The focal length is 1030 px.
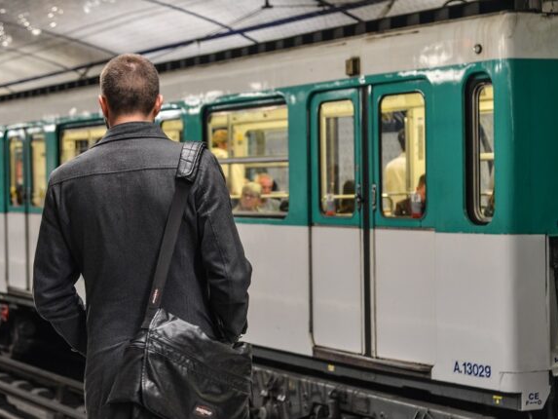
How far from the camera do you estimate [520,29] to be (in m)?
6.15

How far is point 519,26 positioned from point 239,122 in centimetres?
287

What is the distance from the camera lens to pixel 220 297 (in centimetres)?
338

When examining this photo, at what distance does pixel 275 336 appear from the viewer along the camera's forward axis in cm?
806

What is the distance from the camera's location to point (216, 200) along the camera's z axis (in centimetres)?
336

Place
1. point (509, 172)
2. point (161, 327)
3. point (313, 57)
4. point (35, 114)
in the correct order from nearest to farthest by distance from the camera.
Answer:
1. point (161, 327)
2. point (509, 172)
3. point (313, 57)
4. point (35, 114)

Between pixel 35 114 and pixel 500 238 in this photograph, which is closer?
pixel 500 238

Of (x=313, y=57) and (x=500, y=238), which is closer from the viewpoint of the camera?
(x=500, y=238)

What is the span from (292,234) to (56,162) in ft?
15.3

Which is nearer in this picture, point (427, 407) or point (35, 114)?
point (427, 407)

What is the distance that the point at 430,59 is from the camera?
660cm

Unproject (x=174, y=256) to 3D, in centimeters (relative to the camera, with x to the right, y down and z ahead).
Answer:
(-34, 15, 335)

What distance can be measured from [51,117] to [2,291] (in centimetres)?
262

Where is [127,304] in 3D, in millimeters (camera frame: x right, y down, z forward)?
(-493, 308, 3345)

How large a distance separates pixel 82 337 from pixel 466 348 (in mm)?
3338

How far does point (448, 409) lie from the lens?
6644 mm

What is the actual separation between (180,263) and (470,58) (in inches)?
138

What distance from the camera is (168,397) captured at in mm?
3253

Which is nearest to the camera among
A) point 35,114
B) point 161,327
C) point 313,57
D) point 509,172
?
point 161,327

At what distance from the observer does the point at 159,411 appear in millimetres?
3230

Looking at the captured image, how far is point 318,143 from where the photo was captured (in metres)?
7.57

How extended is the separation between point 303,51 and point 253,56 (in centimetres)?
68

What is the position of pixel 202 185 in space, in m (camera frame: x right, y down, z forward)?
(-0.25, -0.08, 3.34)
